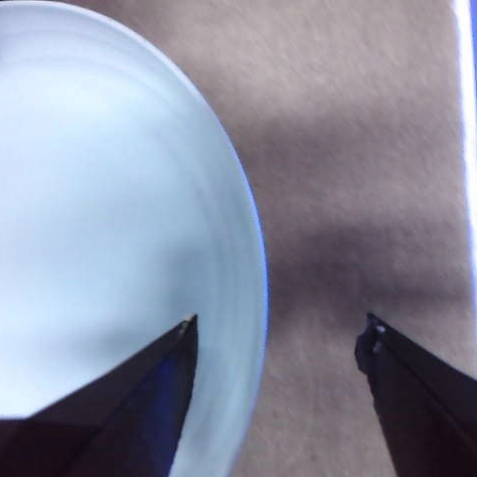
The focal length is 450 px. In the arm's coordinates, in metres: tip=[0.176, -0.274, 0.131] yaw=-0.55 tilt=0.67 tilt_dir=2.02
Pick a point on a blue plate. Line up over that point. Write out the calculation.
Blue plate: pixel (85, 229)
Going straight down, the gripper lands at: (420, 295)
Error right in the image ≈ -0.110 m
Error up in the image ≈ 0.034 m
Image right, in the arm's axes = (cos(yaw), sin(yaw)) = (cos(-0.55), sin(-0.55)) = (0.853, -0.523)
Image up, in the arm's axes = (-sin(yaw), cos(yaw)) = (0.523, 0.853)
Move = error right * image right + error up * image up = -0.110 * (0.853, -0.523) + 0.034 * (0.523, 0.853) = (-0.076, 0.087) m
Target = tip + move = (0.176, -0.274) + (-0.076, 0.087) = (0.100, -0.187) m
Length of the move = sqrt((-0.076)^2 + 0.087^2) = 0.116 m
Lined up to begin with (within 0.02 m)? 0.116 >= 0.02, so no
